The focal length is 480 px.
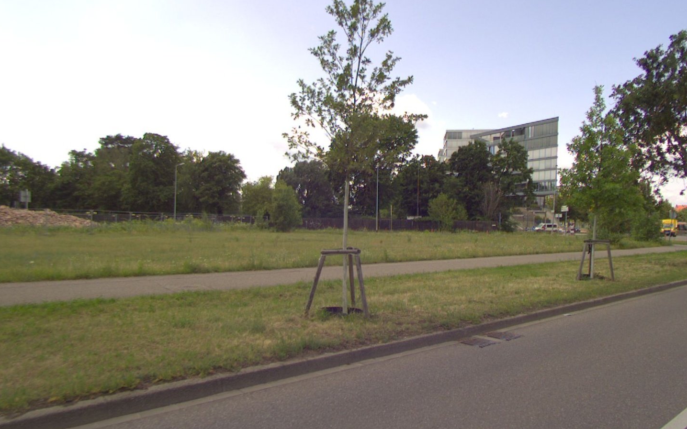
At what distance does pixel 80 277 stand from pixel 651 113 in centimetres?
2030

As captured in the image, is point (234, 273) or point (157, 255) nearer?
point (234, 273)

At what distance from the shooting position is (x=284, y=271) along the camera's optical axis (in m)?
13.4

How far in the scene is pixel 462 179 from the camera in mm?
80327

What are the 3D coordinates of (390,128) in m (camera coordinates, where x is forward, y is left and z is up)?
(7.22, -0.71, 1.24)

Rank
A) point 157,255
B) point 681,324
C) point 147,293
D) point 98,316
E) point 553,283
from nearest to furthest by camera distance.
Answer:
point 98,316
point 681,324
point 147,293
point 553,283
point 157,255

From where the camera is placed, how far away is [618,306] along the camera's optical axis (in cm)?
955

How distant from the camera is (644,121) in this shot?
796 inches

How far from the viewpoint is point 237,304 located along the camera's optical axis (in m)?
8.57

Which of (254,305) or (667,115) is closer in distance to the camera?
(254,305)

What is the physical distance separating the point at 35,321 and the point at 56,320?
28 centimetres

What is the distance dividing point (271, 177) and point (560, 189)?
6701 centimetres

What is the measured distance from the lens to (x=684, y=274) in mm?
14981

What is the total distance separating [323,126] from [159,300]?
4.35 metres

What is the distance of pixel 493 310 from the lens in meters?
7.92

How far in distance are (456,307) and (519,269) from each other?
28.3 feet

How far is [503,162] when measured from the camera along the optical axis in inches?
3081

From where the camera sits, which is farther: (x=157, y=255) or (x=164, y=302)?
(x=157, y=255)

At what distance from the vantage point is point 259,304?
8.82 m

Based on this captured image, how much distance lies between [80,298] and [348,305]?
4479 millimetres

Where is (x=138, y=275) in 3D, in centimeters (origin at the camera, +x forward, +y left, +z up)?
(1168, 507, -146)

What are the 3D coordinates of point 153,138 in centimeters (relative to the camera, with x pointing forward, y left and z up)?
(7777, 3097, 1189)

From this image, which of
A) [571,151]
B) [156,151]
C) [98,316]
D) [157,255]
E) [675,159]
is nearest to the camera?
[98,316]
